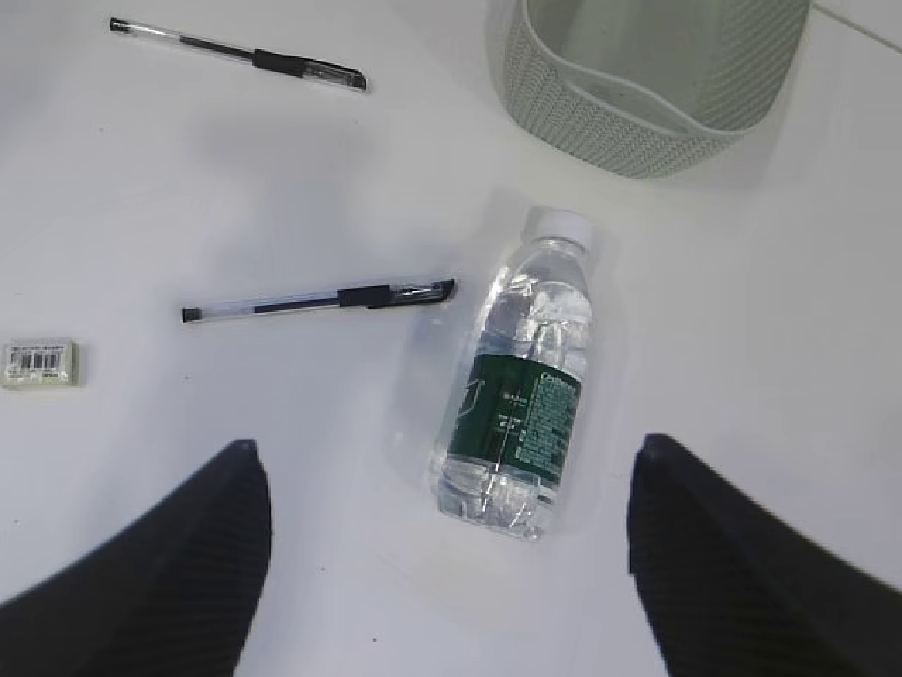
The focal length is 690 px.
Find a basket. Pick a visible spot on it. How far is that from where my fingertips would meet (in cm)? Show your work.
Where the fingertips would meet: at (446, 456), depth ≈ 12.1 cm
Basket: at (694, 98), depth ≈ 47.3 cm
Ahead = object depth - fingertip depth = 47.3 - 12.1 = 35.2 cm
Right of the fingertips ≈ 16.5 cm
Down from the fingertips ≈ -17.0 cm
Straight-line distance = sqrt(ahead^2 + right^2 + down^2) = sqrt(35.2^2 + 16.5^2 + (-17.0)^2) = 42.4 cm
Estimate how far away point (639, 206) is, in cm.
45.0
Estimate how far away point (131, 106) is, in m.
0.401
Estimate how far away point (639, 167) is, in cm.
42.7
